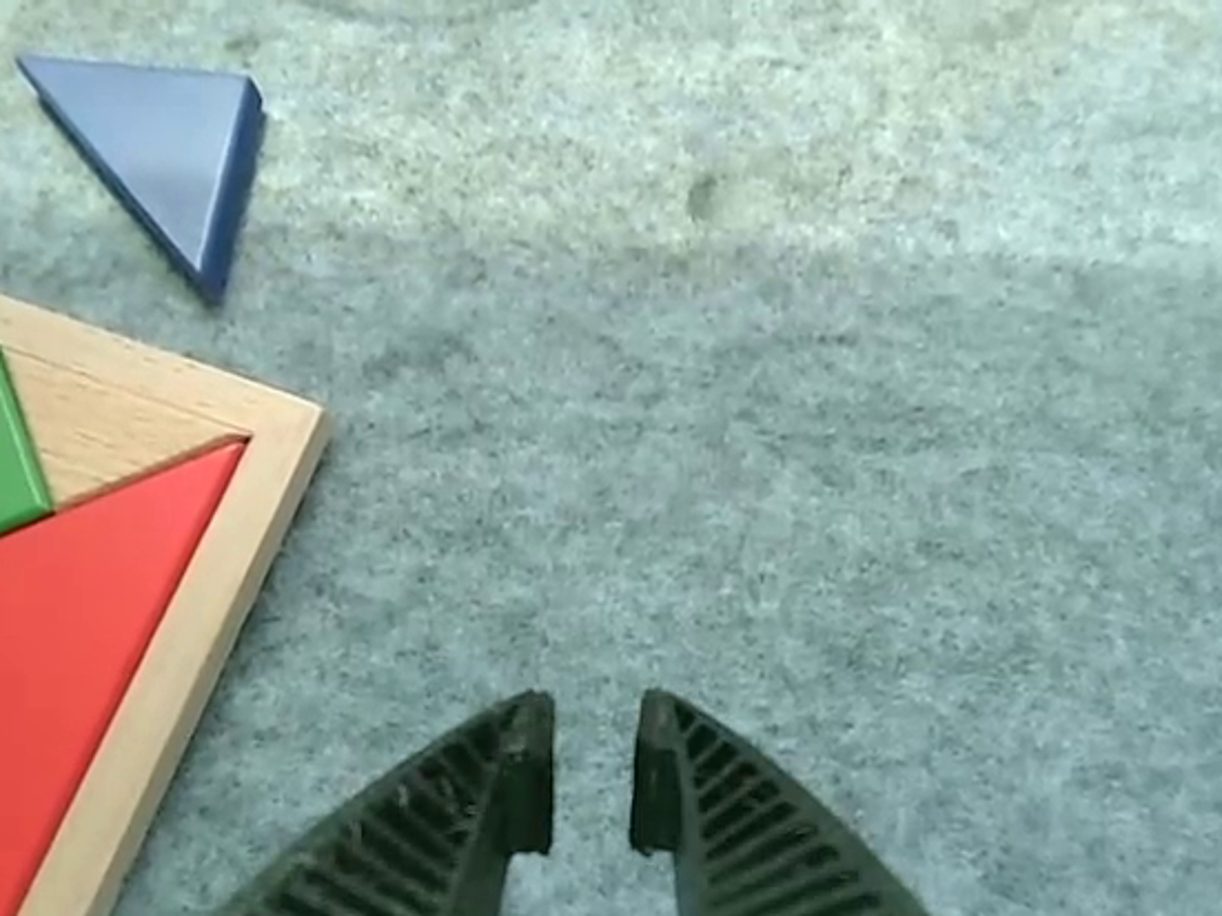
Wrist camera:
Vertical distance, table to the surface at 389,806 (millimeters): 68
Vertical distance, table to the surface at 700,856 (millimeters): 69
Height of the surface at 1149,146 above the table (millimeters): 0
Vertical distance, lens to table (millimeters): 172
